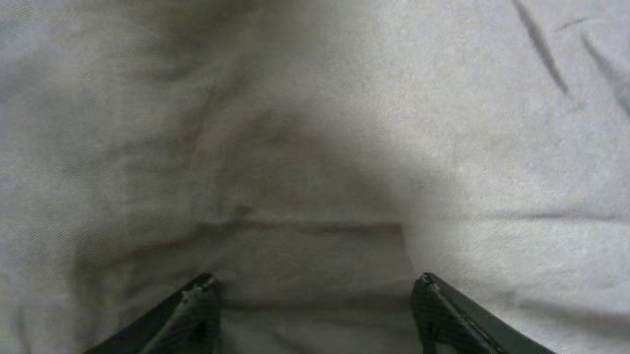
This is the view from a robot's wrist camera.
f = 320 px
Find the real distance, not the image one, between the point at (x=185, y=236) and the point at (x=13, y=248).
about 5.1 cm
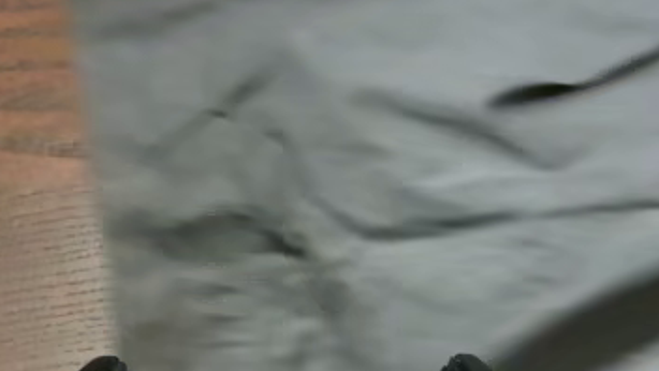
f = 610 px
Find the real distance, not the image one, between the point at (x=85, y=321) and the point at (x=513, y=120).
about 18.0 cm
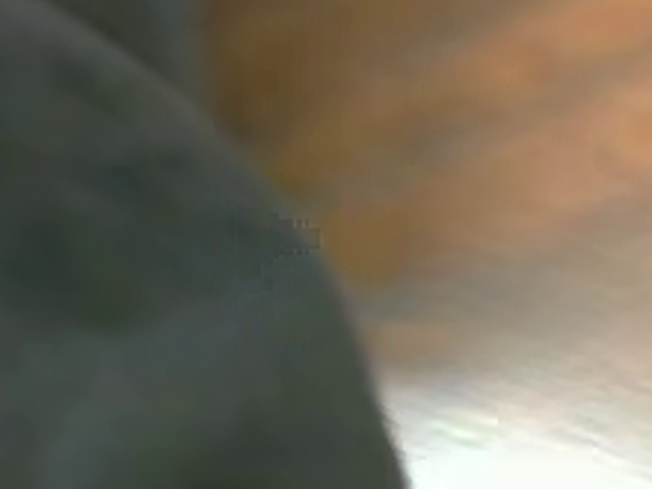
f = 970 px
Find the real distance, not the image one, between the point at (x=380, y=102) and the point at (x=120, y=253).
about 4.4 cm
